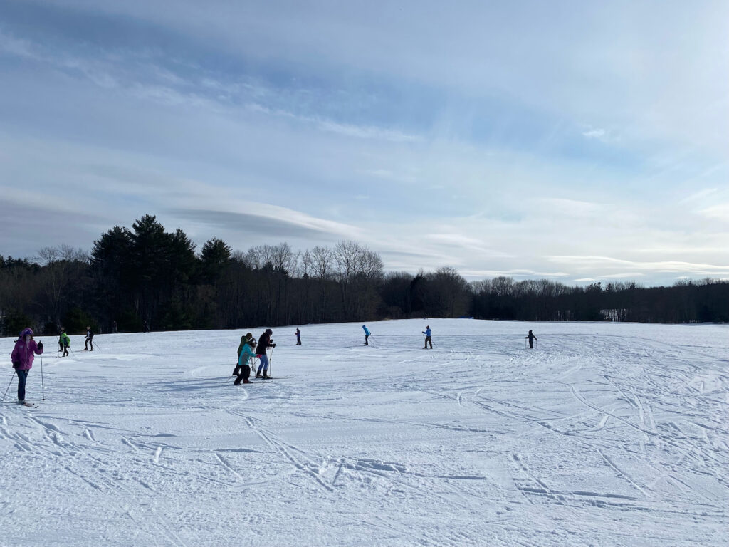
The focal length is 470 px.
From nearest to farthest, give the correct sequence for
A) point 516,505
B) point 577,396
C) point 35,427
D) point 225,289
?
point 516,505 → point 35,427 → point 577,396 → point 225,289

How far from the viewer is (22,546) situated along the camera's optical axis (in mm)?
4152

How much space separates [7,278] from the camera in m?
57.1

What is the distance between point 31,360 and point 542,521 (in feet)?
36.4

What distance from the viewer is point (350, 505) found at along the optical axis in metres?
5.17

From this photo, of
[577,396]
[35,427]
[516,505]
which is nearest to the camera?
[516,505]

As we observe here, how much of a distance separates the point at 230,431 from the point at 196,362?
12.8 metres

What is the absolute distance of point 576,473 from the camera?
630cm

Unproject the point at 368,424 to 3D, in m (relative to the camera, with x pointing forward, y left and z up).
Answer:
(8.93, -0.07, -2.88)

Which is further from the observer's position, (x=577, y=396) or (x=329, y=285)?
(x=329, y=285)

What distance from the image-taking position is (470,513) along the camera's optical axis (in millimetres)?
5000

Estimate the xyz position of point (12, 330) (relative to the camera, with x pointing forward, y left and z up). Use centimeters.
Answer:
(4106, 3083, -502)

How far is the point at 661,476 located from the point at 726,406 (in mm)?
6698

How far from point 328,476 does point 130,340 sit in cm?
3245

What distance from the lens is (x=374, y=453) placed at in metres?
7.09

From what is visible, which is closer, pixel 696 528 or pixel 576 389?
pixel 696 528

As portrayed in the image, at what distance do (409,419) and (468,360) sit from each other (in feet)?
41.0

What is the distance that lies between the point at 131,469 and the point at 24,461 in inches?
63.9

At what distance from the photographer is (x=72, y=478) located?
5.86 metres

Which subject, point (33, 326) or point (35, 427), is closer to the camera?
point (35, 427)

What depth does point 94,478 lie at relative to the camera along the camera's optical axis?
5859 mm

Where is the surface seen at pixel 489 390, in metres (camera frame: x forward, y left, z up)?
(13.01, -3.47, -3.25)

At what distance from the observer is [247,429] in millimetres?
8406
